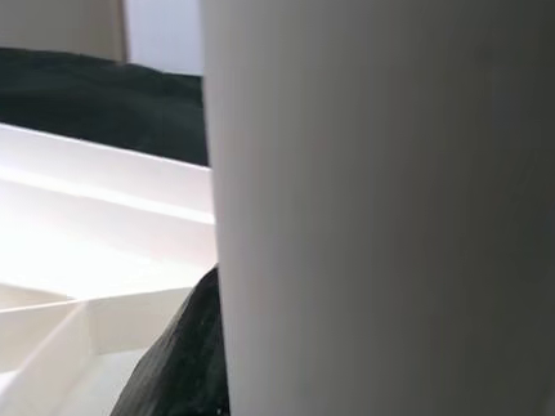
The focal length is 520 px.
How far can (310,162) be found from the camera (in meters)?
0.053

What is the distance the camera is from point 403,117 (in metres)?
0.046

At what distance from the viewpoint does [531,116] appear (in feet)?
0.141

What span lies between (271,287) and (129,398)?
0.077 ft

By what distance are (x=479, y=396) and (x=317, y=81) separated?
0.125 ft

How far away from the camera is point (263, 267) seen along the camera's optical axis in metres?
0.062

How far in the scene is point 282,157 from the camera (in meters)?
0.056

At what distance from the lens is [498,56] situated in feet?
0.138

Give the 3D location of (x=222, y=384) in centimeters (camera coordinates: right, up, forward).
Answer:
(-0.7, -2.1, 6.4)

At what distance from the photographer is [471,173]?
4.6 centimetres

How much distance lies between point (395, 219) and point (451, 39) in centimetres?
1.7

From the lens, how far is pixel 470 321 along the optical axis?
0.052 m

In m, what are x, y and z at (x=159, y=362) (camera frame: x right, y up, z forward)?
(-0.015, -0.020, 0.069)

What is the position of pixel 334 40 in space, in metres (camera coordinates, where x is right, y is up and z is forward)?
(0.005, 0.016, 0.048)

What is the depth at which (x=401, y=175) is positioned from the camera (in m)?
0.048

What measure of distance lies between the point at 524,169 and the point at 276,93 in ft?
0.084
